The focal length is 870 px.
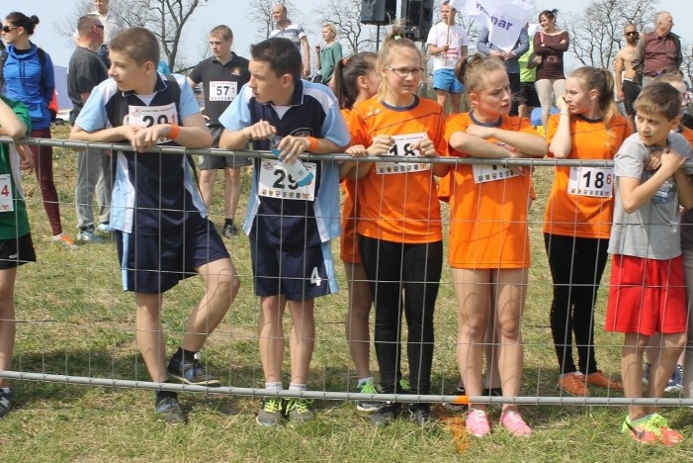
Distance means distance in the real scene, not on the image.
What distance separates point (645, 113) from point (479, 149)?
0.73 m

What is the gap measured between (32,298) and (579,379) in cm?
388

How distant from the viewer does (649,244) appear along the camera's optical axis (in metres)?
3.99

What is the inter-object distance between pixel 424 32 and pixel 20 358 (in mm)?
11803

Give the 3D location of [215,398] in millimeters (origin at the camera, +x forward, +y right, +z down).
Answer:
(4508, -682, 865)

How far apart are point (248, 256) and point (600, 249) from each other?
405cm

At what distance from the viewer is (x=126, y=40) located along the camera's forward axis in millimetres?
3952

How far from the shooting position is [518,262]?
159 inches

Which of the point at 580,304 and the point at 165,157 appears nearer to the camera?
the point at 165,157

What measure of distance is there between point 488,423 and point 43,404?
2.21 m

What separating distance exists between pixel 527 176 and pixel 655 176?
575 millimetres

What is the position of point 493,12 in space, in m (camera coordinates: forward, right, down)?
(11.64, 1.95, -2.90)

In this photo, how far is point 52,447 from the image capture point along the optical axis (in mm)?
3830

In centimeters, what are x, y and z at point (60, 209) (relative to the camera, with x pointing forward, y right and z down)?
(971, -320, -25)

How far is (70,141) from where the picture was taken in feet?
12.8

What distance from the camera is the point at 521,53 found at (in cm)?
1219

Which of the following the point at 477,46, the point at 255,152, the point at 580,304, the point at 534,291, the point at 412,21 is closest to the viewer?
the point at 255,152

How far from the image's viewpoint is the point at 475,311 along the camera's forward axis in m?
4.13

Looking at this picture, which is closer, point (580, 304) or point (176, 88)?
point (176, 88)

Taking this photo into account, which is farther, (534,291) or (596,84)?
(534,291)

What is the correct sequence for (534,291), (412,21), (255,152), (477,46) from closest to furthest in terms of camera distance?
1. (255,152)
2. (534,291)
3. (477,46)
4. (412,21)

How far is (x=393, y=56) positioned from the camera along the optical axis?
4073 mm

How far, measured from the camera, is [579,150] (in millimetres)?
4534
